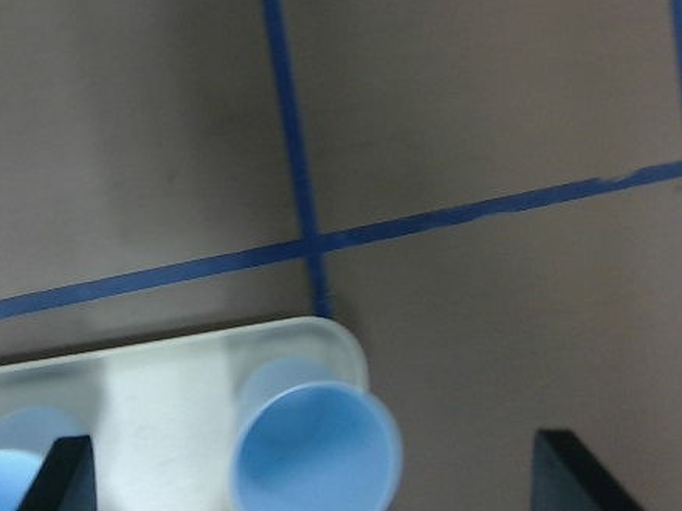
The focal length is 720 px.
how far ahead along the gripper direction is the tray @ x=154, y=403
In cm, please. I'd say 22.7 centimeters.
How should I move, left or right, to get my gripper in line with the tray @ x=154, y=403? My answer: left.
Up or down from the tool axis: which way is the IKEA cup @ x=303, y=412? It's down.
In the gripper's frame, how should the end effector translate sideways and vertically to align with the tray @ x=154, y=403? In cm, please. It's 6.7 centimeters left and 8.5 centimeters down.
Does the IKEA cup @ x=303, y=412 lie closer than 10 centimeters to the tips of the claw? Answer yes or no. No
